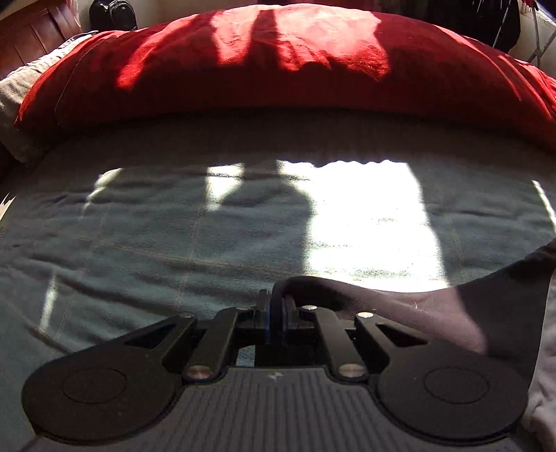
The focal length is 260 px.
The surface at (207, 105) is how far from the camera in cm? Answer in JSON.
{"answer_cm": 41.5}
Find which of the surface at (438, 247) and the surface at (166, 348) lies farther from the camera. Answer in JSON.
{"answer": "surface at (438, 247)"}
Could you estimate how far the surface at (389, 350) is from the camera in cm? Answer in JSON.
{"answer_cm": 6.9}
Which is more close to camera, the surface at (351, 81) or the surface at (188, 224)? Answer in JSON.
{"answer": "surface at (188, 224)"}
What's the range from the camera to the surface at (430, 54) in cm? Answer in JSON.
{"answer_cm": 34.1}
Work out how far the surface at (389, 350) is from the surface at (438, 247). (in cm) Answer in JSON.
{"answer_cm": 24.8}
